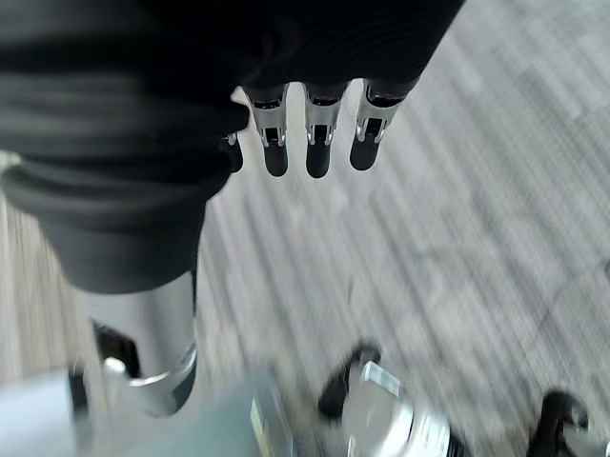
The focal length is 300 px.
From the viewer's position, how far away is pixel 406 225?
2.145ft

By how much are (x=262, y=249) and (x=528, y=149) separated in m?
0.59

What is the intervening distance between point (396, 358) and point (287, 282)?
0.28 m

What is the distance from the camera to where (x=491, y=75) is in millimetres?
633

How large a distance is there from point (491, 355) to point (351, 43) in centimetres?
66.2

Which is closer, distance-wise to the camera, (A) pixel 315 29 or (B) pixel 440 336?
(A) pixel 315 29

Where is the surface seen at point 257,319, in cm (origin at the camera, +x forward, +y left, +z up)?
(71.3, 7.7, -18.2)

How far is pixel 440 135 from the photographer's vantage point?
25.72 inches

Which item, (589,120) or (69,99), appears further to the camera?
(589,120)

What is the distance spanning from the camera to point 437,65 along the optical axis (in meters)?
0.67

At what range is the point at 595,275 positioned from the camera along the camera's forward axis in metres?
0.53

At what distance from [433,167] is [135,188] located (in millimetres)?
706

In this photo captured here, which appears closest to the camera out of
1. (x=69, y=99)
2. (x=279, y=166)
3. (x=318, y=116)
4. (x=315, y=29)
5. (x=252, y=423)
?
(x=69, y=99)

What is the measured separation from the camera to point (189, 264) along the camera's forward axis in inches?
2.63

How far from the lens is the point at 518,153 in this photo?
59.4 centimetres

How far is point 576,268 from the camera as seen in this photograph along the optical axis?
542 mm

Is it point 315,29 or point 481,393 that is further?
point 481,393

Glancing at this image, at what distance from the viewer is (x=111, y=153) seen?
0.05 metres

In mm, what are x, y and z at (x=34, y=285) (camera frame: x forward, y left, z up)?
(883, 749, -125)

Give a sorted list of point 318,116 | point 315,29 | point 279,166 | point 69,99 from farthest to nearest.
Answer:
point 279,166 → point 318,116 → point 315,29 → point 69,99

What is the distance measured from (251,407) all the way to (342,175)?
1.733 ft

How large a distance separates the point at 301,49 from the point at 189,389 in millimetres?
94

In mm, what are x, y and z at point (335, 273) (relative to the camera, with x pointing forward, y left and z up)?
(681, -104, -70)
